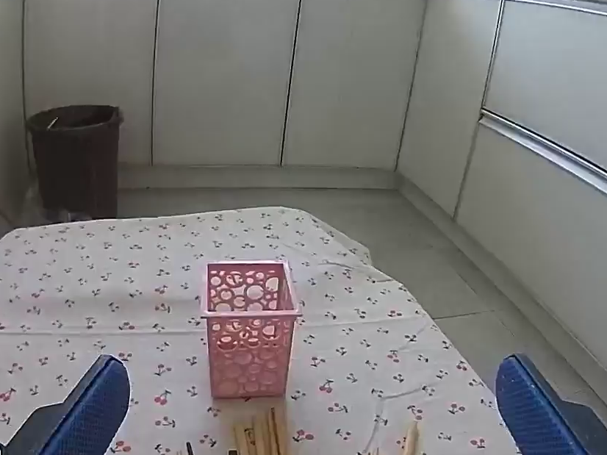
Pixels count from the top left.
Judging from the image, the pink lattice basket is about 4.7 inches long.
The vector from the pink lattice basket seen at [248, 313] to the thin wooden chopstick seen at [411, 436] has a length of 7.0 inches.
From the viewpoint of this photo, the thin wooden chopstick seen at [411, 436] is 14.2 inches away.
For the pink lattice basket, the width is 2.7 inches.
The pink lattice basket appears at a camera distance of 13.2 inches.
